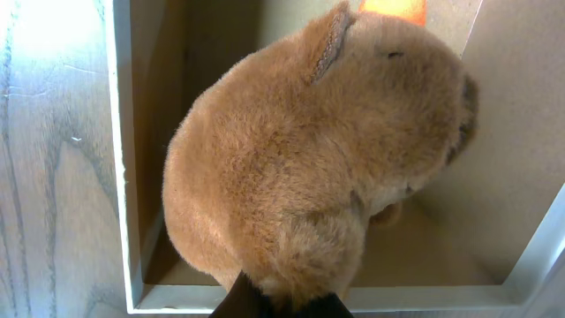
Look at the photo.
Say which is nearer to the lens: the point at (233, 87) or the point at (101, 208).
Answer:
The point at (233, 87)
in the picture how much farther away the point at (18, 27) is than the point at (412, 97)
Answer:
Approx. 76 mm
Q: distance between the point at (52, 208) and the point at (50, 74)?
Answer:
Approx. 93 mm
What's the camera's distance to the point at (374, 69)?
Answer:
Approx. 76 mm
